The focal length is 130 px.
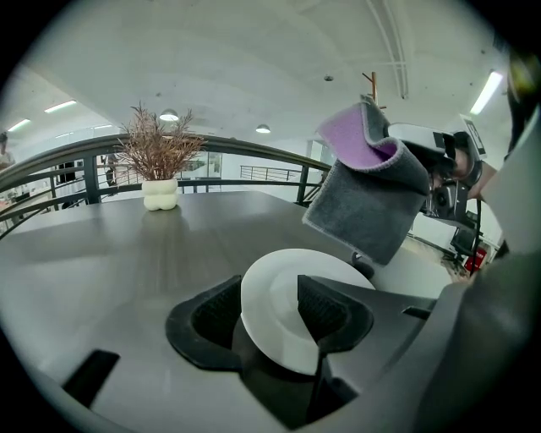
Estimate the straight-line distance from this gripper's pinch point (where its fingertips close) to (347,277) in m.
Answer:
0.086

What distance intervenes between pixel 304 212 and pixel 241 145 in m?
0.521

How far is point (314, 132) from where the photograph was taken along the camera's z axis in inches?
150.95

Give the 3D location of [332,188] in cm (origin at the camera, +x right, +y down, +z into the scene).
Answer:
(7.1, -2.9, 13.7)

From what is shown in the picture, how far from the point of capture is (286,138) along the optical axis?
4.808 meters

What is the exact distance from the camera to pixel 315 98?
3.117 metres

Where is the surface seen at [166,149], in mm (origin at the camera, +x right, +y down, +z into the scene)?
(-252, -157, 242)

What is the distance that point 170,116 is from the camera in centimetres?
231.5

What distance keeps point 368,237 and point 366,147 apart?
0.342ft

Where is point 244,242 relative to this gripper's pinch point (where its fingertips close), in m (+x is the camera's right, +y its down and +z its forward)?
(-0.052, -0.004, 0.103)

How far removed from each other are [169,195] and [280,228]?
30.0cm

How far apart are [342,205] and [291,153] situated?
2.915ft

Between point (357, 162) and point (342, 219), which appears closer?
point (357, 162)

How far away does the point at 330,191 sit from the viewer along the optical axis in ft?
0.457

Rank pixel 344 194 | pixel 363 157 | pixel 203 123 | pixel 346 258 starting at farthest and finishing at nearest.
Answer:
1. pixel 203 123
2. pixel 346 258
3. pixel 344 194
4. pixel 363 157

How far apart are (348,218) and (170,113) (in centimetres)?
422.9

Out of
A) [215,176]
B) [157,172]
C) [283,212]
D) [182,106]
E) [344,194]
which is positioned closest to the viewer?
[344,194]

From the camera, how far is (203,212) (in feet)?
1.031

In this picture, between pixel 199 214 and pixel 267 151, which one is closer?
pixel 199 214

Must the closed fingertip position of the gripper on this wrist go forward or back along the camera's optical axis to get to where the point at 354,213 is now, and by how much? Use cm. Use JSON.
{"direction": "forward", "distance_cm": 2.4}

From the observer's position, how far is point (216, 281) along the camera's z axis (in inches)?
5.06

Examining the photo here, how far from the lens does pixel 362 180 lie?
123 millimetres

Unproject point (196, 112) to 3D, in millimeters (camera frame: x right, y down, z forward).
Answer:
(-3148, -4330, 4148)

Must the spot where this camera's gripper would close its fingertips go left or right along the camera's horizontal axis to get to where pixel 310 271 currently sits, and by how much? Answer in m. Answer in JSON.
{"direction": "right", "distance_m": 0.038}

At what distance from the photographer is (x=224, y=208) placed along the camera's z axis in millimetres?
366

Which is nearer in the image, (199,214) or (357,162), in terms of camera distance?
(357,162)

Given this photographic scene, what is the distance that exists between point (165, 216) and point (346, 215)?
367mm
